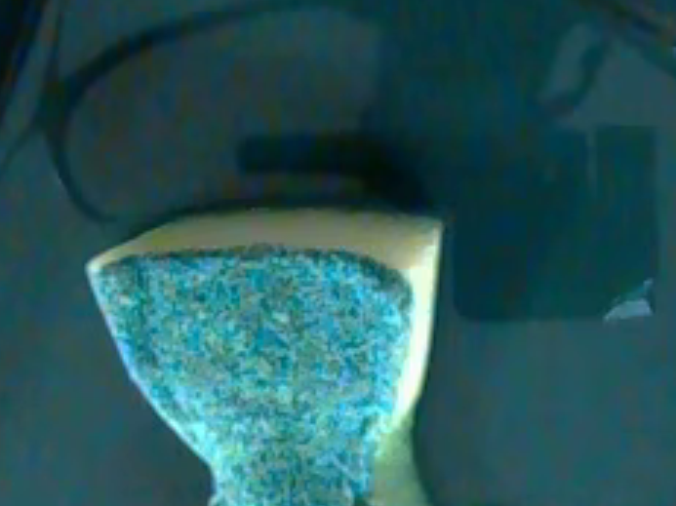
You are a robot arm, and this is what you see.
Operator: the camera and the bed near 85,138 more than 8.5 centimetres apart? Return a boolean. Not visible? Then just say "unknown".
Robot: unknown
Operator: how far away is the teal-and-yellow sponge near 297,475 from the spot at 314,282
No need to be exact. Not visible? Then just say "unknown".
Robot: 3 centimetres
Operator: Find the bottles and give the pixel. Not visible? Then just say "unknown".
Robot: unknown
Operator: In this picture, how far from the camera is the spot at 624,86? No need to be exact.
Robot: 16 centimetres
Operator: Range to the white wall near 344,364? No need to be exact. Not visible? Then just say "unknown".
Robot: unknown
